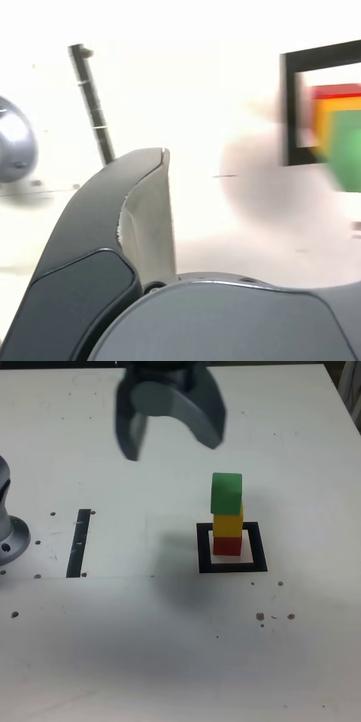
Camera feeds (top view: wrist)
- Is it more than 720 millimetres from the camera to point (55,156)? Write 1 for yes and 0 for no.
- 0
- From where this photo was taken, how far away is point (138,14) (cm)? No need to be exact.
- 27 centimetres
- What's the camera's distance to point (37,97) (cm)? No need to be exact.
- 31 centimetres
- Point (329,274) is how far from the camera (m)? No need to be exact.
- 0.37 metres
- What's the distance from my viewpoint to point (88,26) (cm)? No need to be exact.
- 28 centimetres
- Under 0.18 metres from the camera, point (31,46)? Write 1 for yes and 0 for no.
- 0
